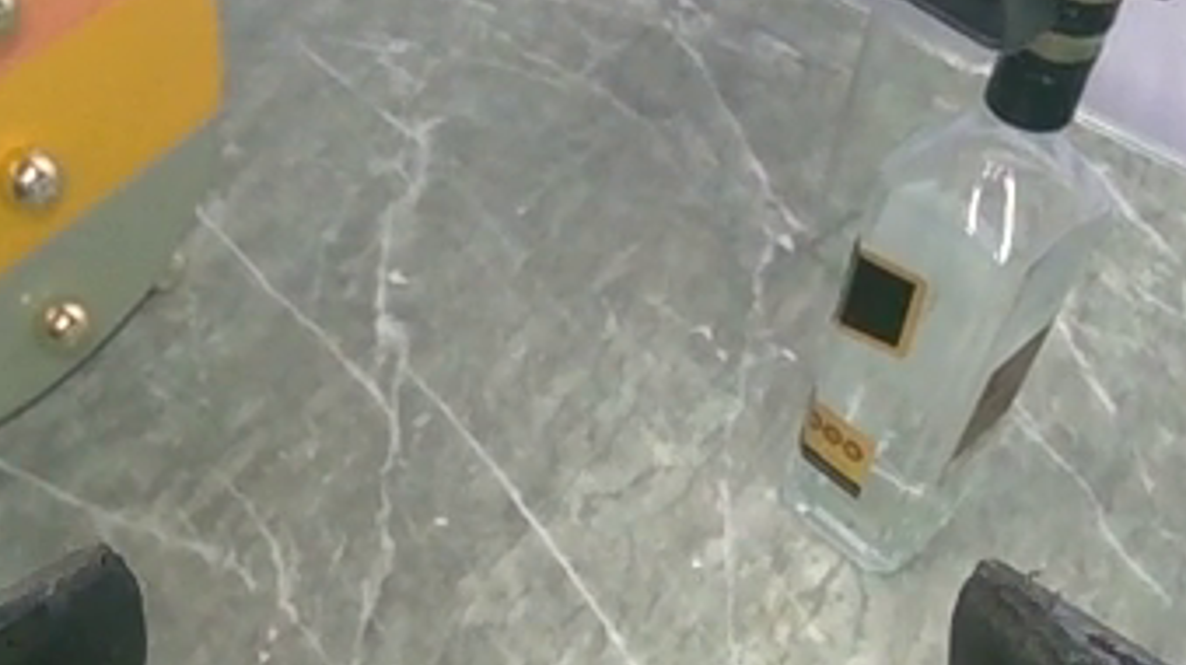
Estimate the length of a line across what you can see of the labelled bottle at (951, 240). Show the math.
True size ~ 7.7 cm
Edge pixels: (875, 198), (1065, 303)
Size in pixels = sqrt((1065 - 875)**2 + (303 - 198)**2) = 217 px
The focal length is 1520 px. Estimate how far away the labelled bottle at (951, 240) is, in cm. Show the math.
Depth = focal length * true size / size in pixels = 1520 * 7.7 / 217 = 53.9 cm
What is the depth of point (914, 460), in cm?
58.3
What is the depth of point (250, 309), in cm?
69.6
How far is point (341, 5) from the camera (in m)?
0.844
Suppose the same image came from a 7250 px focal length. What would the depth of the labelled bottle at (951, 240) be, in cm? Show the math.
Depth = focal length * true size / size in pixels = 7250 * 7.7 / 217 = 257.3 cm
